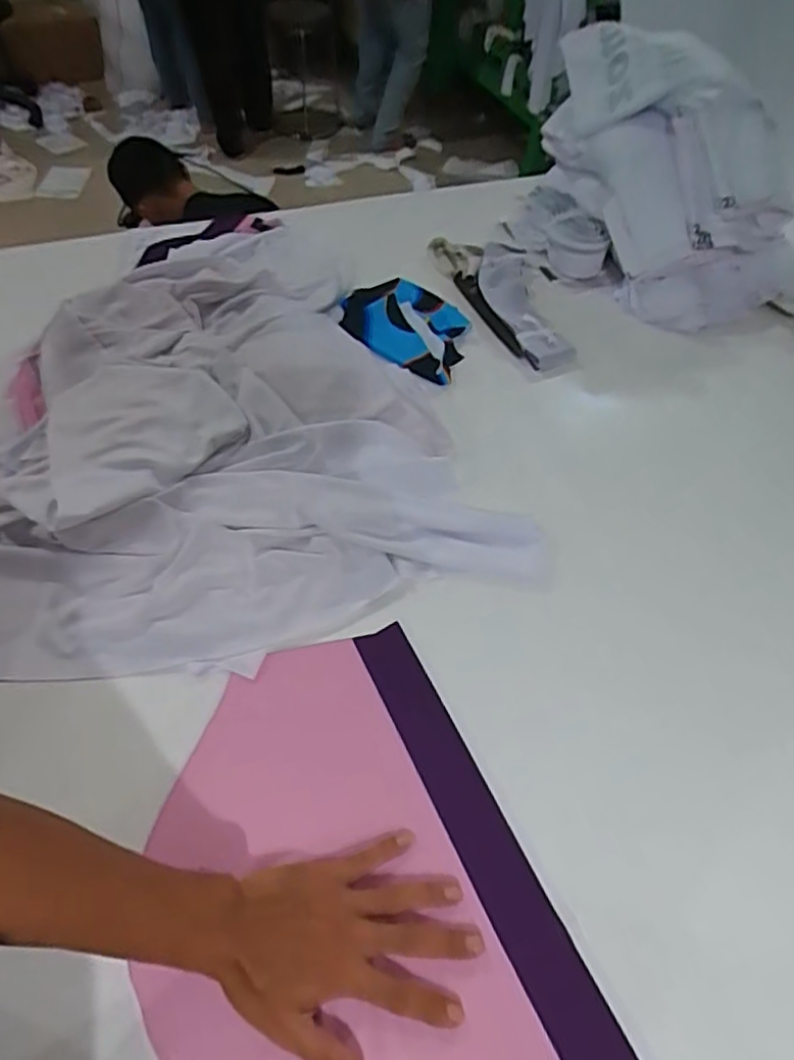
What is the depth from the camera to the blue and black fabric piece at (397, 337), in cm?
87.0
